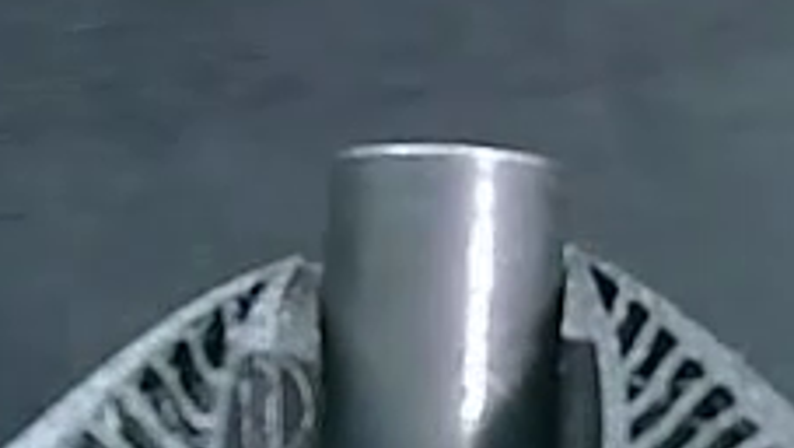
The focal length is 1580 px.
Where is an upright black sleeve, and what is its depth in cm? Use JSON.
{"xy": [438, 435], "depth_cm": 12.2}
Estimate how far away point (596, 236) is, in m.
0.275
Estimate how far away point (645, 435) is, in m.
0.109
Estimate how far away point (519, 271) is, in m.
0.129
